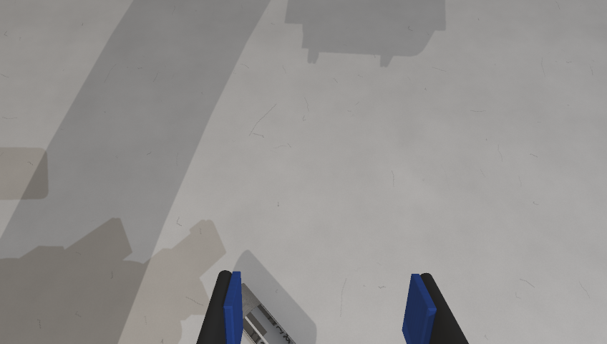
The surface at (x=593, y=231) or the battery located at (x=260, y=322), farther from camera? Answer in JSON.
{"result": "surface at (x=593, y=231)"}

depth of the surface at (x=387, y=246)
I need it in meters. Answer in JSON.
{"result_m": 0.254}

Give me the range from the camera to the surface at (x=499, y=314). I need it in meters. Answer in JSON.
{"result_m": 0.233}

